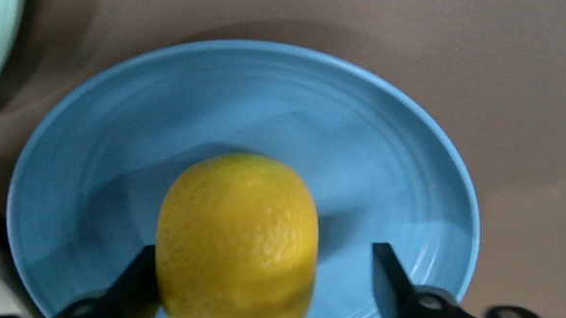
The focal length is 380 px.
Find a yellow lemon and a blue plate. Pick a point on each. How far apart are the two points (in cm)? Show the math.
Yellow lemon: pixel (238, 240), depth ≈ 12.5 cm
Blue plate: pixel (370, 133), depth ≈ 15.5 cm
Difference across the image ≈ 6.0 cm
Depth difference = 15.5 − 12.5 = 3.0 cm
Distance = √(difference across the image² + depth difference²) = √(6.0² + 3.0²) = 6.7 cm
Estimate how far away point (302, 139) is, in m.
0.157
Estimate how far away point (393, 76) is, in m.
0.155
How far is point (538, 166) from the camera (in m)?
0.172
